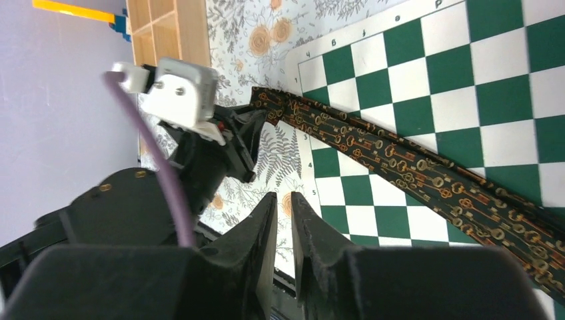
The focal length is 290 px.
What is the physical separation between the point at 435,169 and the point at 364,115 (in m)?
0.094

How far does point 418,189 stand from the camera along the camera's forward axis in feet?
0.954

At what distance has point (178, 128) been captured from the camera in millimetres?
271

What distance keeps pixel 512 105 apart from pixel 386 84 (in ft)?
0.364

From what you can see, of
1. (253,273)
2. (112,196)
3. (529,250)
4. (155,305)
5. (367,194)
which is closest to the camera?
(155,305)

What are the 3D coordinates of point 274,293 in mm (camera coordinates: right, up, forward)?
(-18, -211, 466)

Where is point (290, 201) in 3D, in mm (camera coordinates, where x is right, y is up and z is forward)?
(7, -55, 415)

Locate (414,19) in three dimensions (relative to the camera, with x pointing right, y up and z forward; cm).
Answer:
(12.5, 13.9, 27.5)

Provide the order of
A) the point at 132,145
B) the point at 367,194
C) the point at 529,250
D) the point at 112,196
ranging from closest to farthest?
1. the point at 112,196
2. the point at 529,250
3. the point at 367,194
4. the point at 132,145

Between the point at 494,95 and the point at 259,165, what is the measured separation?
301mm

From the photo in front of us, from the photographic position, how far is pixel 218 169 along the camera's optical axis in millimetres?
275

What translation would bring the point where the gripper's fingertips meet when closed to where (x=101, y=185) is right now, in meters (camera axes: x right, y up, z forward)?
(-0.121, 0.003, 0.040)

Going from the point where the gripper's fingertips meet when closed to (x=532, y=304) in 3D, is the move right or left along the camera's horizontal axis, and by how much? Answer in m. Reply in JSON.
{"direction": "right", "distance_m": 0.026}

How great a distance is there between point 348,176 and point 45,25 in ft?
2.187

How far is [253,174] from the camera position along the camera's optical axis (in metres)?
0.323

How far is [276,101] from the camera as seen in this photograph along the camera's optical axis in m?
0.371

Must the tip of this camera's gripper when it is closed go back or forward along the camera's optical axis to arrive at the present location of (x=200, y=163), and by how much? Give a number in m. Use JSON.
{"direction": "forward", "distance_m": 0.114}

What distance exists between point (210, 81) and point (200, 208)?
11.6 cm

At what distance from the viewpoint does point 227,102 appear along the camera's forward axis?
0.466m

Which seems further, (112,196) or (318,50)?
(318,50)

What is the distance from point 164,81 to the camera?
20.8 centimetres

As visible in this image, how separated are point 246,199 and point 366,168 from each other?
218 mm

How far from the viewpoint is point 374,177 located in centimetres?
32.6

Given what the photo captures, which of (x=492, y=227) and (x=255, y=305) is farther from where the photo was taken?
(x=492, y=227)

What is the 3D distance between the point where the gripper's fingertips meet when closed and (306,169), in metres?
0.238

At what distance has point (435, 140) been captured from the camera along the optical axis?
11.07 inches

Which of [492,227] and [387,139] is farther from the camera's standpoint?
[387,139]
